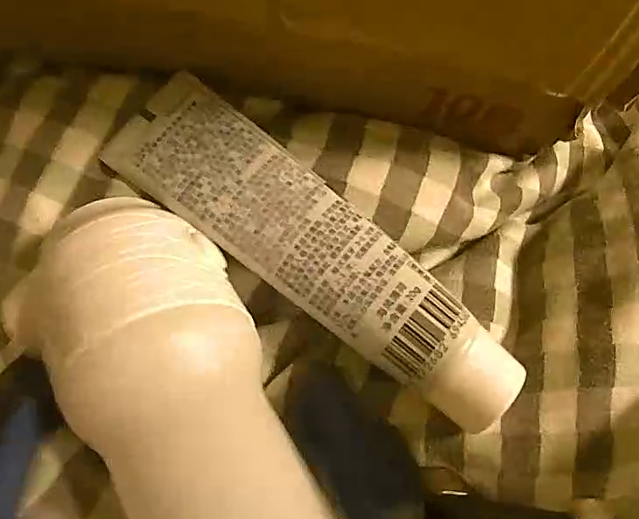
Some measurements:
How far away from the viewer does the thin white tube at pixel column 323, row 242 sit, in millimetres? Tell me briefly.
Approximately 115 millimeters.
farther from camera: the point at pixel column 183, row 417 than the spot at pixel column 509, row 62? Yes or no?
No.
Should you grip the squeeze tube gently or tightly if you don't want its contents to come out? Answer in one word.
Gently
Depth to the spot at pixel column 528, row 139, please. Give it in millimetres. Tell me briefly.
148 millimeters from the camera.
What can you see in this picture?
A white squeeze tube covered in small print lies on a checked cloth, with a cardboard box behind it and a thick, pale, rounded object in front.
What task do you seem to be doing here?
I seem to be reaching for an item lying on the cloth, perhaps to pick it up.
